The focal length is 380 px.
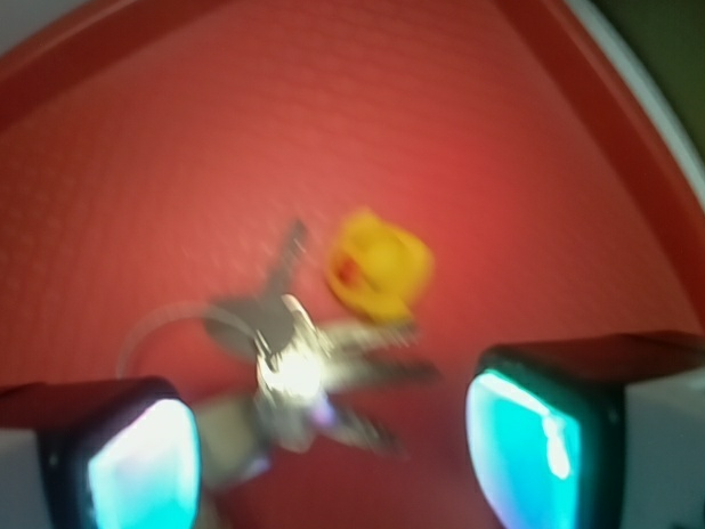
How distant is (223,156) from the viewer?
0.458ft

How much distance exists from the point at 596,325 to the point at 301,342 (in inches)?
4.64

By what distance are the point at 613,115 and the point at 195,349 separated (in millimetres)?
189

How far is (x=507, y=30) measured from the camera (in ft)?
0.535

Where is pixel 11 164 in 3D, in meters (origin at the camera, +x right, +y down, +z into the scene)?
(-0.130, -0.039, 0.129)

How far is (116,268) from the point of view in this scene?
0.424 ft

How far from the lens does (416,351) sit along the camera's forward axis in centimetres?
13.8

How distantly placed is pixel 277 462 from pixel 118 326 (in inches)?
2.90

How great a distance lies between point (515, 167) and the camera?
0.154 m

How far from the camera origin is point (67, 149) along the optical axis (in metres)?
0.133

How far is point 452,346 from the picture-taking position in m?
0.141

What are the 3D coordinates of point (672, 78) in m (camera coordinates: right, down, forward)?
(0.157, -0.091, 0.170)

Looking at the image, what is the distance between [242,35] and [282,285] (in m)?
0.103

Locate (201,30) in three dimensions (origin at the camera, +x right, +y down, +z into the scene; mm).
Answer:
(-61, -95, 145)

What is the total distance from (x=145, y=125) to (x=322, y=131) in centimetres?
6.8

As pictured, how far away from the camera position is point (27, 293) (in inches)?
4.88

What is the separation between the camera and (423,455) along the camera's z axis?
0.134 meters
